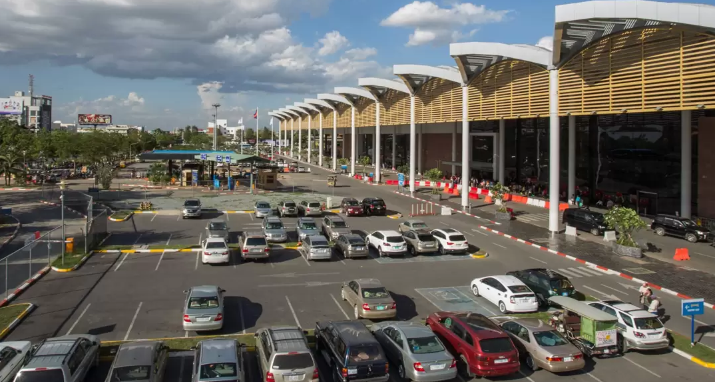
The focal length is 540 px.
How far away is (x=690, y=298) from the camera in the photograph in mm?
20551

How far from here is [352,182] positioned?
68.1 m

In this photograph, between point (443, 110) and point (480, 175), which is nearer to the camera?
point (443, 110)

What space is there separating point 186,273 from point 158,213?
63.4ft

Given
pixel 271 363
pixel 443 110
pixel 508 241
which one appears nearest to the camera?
pixel 271 363

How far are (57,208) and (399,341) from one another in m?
39.2

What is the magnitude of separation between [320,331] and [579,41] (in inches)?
1029

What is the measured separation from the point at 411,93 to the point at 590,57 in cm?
2389

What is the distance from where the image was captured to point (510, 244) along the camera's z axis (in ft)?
103

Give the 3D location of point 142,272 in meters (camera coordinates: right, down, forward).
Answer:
(-9.34, 3.52, 23.03)

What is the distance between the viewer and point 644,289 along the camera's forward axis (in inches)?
737

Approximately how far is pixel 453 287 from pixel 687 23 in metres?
15.8

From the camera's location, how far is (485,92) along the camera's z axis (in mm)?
43288

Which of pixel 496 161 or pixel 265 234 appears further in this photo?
pixel 496 161

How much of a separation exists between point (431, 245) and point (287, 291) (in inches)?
375

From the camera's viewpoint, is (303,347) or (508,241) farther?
(508,241)

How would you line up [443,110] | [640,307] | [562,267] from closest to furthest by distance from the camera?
[640,307]
[562,267]
[443,110]

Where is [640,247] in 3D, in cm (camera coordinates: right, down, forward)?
(1428, 286, 2772)

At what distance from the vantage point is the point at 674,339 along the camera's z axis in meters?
16.1

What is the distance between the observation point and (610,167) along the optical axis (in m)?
52.8

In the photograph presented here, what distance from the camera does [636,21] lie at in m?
28.2

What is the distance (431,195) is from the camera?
2075 inches

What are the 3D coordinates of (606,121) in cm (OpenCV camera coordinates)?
(2368, -660, 5213)
